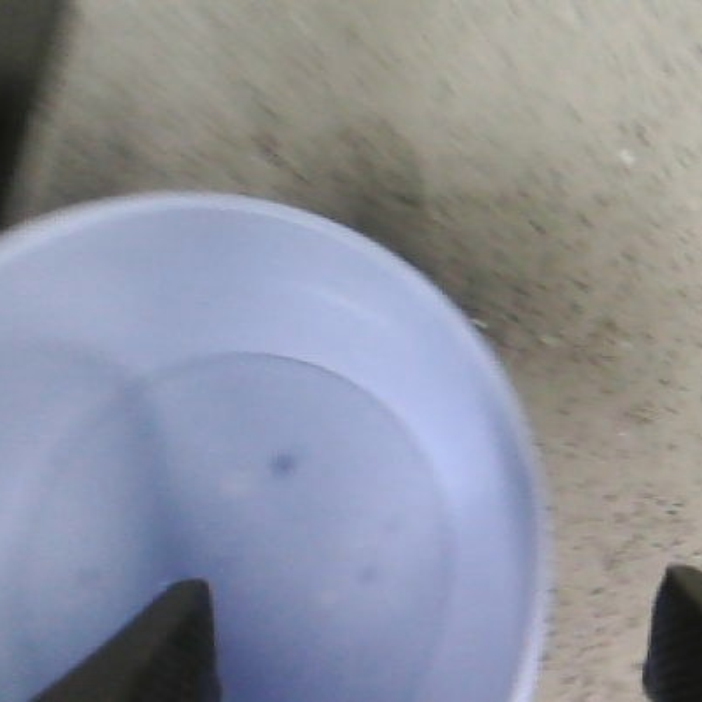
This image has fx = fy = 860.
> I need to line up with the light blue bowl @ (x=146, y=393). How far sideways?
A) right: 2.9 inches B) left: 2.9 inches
B
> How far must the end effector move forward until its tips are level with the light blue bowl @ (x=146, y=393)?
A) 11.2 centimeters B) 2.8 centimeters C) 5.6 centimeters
A
